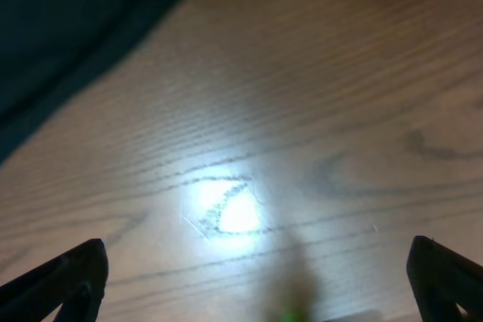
the black fabric at pixel 46,32 ahead of fingertips along the approach axis: 138 mm
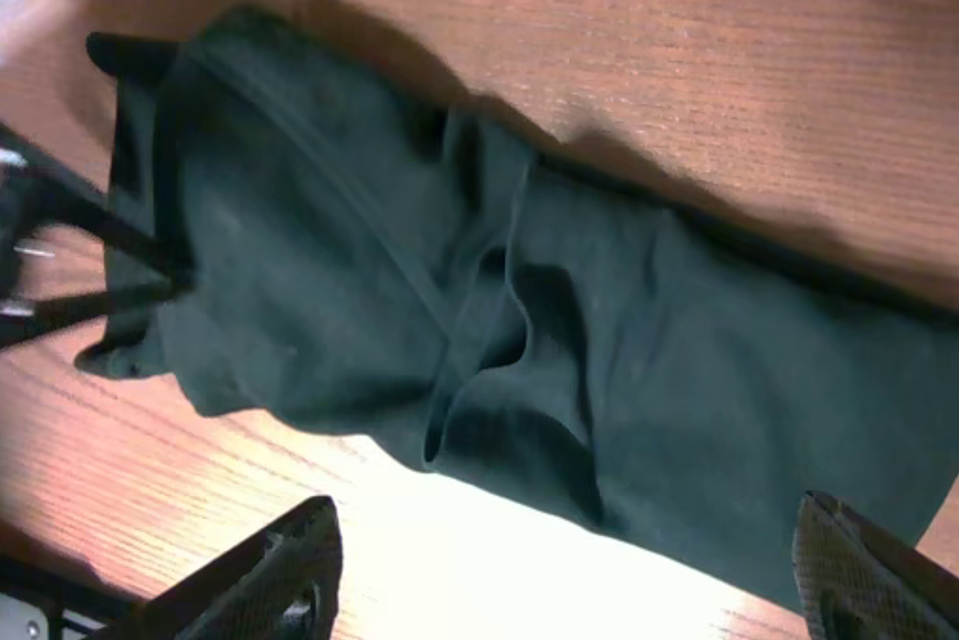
the garment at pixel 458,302 ahead of fingertips along the approach axis: 167 mm
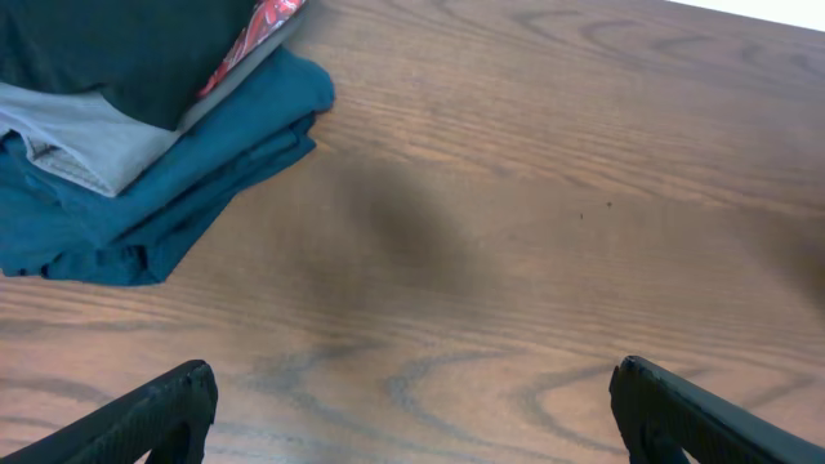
the cloth at pixel 79,236 ahead of fingertips along the approach axis: 209 mm
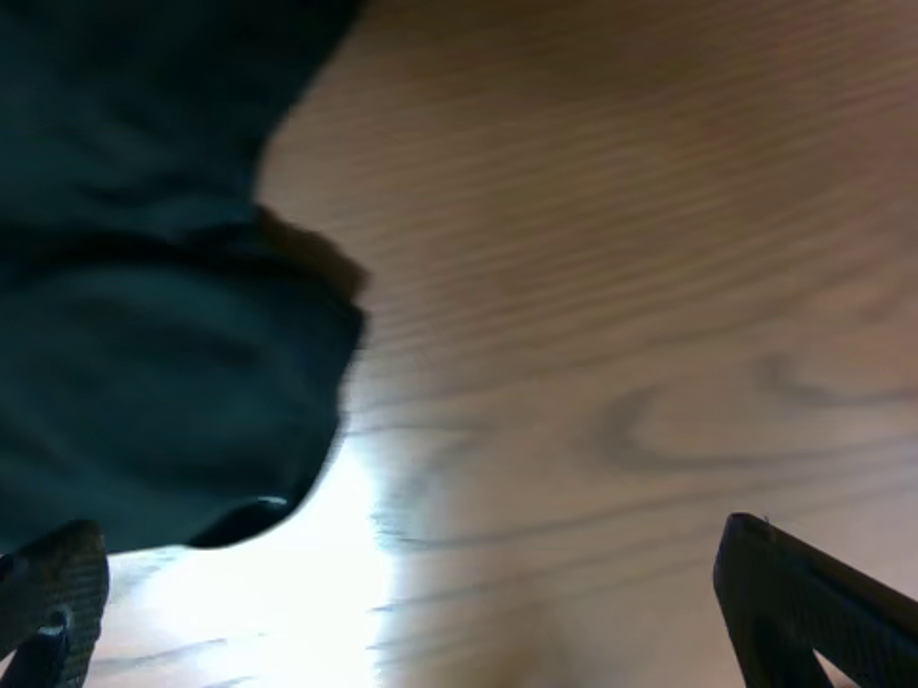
the dark fabric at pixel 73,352 ahead of fingertips along the approach axis: 107 mm
